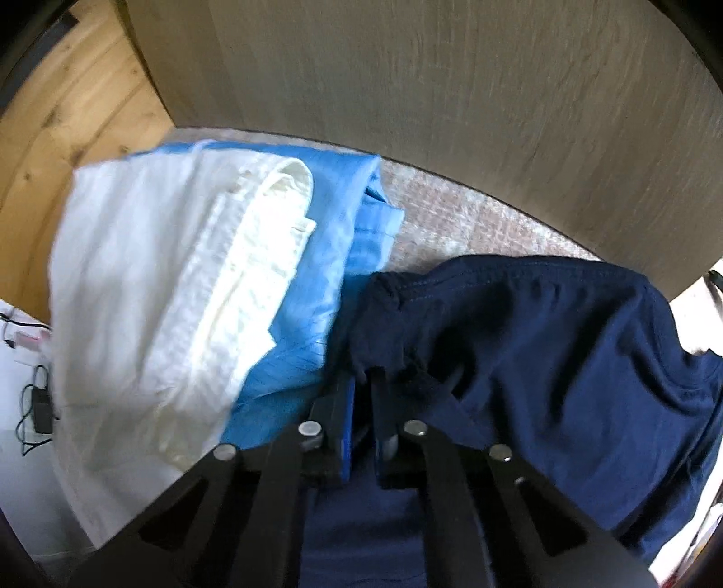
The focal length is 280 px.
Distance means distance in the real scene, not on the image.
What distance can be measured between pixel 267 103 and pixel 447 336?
24.4 centimetres

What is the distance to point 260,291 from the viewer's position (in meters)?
0.121

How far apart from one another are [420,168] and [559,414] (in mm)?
183

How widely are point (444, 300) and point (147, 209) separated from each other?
196 mm

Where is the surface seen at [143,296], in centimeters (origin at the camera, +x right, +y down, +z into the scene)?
(-12.7, -0.2, 12.5)

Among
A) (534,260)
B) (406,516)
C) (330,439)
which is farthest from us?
(534,260)

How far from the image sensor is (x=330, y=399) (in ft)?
0.305

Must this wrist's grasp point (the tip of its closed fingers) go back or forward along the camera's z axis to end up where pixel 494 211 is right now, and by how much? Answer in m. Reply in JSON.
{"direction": "forward", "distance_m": 0.030}

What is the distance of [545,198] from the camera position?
0.464 feet

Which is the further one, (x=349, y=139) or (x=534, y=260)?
(x=349, y=139)

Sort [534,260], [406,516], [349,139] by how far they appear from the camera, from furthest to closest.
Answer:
[349,139] > [534,260] > [406,516]

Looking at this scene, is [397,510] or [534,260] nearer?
[397,510]

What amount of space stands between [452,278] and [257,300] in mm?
97

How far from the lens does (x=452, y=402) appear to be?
0.116 metres

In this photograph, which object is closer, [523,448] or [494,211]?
[523,448]

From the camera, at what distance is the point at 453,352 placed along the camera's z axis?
132 mm

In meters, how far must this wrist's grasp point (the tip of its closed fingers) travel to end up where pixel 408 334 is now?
0.030

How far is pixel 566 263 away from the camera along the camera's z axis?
13.8 cm

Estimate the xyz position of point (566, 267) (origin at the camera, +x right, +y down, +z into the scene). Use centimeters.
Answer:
(12.9, -2.1, 13.8)

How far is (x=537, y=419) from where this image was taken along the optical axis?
0.119m

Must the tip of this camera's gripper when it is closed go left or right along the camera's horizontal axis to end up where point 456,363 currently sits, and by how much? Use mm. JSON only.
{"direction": "right", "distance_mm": 46}

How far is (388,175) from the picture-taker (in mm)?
179

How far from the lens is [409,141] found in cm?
17.0

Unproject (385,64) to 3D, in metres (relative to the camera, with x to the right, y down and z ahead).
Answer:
(0.015, -0.145, 0.124)

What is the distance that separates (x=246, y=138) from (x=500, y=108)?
9.14 inches

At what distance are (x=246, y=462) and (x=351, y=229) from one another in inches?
4.47

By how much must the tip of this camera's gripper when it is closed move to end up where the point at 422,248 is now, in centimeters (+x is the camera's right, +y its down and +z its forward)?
(3.6, -6.7, 3.2)
